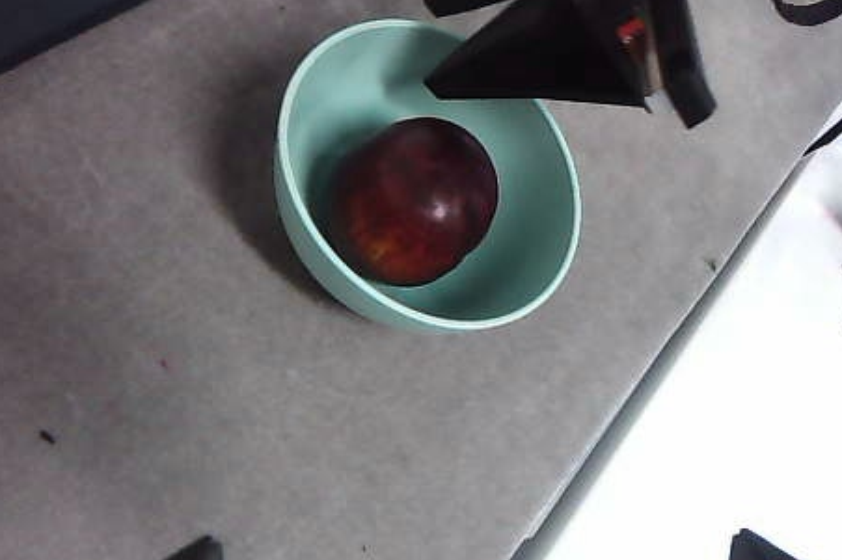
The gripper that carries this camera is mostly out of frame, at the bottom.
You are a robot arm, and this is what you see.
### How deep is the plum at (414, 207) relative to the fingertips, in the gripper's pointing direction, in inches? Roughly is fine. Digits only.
8

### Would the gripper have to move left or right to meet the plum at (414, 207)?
left

